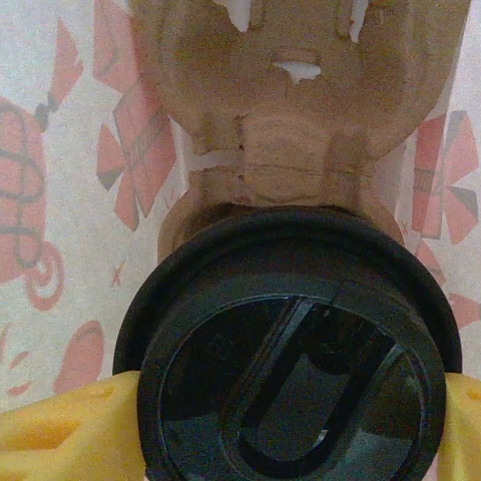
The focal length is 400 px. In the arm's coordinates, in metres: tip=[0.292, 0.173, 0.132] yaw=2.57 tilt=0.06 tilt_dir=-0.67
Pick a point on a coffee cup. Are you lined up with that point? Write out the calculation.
Coffee cup: at (289, 346)
Where the gripper would land: (289, 396)
Gap right in the picture ~ 0.001 m
Gap up in the picture ~ 0.019 m
Picture right, in the arm's axes = (cos(yaw), sin(yaw)) = (cos(2.57), sin(2.57)) = (-0.841, 0.541)
Picture up, in the arm's axes = (-sin(yaw), cos(yaw)) = (-0.541, -0.841)
Move = gap right * picture right + gap up * picture up = 0.001 * (-0.841, 0.541) + 0.019 * (-0.541, -0.841) = (-0.011, -0.015) m
New position = tip + move = (0.292, 0.173) + (-0.011, -0.015) = (0.281, 0.158) m
Distance to move = sqrt((-0.011)**2 + (-0.015)**2) = 0.019 m
Lined up (within 0.02 m)? 0.019 < 0.02, so yes
